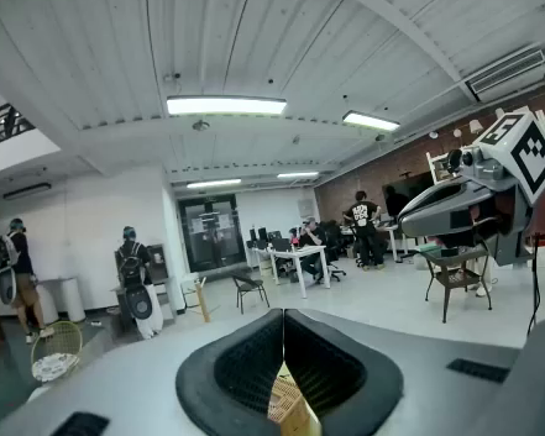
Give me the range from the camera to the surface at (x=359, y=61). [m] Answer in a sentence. Along the camera's viewing axis, the surface at (x=359, y=61) is 1.60 meters out.
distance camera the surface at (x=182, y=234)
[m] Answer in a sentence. The estimated depth of the surface at (x=182, y=234) from the camera is 4.84 meters.
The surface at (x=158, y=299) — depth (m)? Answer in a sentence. The camera's distance to the surface at (x=158, y=299) comes out to 2.57 meters.
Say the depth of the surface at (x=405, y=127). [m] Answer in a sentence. Looking through the camera, the surface at (x=405, y=127) is about 3.37 meters away.
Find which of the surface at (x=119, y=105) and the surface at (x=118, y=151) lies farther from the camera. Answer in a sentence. Of the surface at (x=119, y=105) and the surface at (x=118, y=151), the one farther from the camera is the surface at (x=118, y=151).
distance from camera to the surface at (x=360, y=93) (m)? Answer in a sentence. The camera is separated from the surface at (x=360, y=93) by 2.22 meters.
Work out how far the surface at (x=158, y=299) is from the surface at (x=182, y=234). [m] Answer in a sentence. Taking depth into account, the surface at (x=158, y=299) and the surface at (x=182, y=234) are 2.51 meters apart.
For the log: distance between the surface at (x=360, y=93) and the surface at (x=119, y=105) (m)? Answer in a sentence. The distance of the surface at (x=360, y=93) from the surface at (x=119, y=105) is about 3.14 meters.
